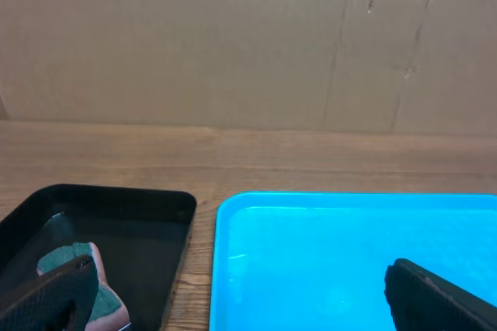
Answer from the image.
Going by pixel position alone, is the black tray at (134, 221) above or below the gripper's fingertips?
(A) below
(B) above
(B) above
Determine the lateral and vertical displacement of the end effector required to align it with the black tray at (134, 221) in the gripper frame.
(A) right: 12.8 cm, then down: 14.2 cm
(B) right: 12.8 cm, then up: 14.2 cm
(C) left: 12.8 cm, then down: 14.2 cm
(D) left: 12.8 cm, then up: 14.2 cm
(C) left: 12.8 cm, then down: 14.2 cm
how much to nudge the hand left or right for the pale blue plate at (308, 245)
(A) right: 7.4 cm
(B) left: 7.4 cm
(A) right: 7.4 cm
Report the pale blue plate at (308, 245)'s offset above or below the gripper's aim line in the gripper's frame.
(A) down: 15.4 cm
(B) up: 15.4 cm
(A) down: 15.4 cm
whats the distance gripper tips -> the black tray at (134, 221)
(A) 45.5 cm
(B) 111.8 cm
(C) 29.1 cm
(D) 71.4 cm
(C) 29.1 cm
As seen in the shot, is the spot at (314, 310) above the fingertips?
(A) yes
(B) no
(B) no
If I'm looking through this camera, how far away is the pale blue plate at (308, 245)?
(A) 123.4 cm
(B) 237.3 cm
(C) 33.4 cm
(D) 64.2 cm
(C) 33.4 cm
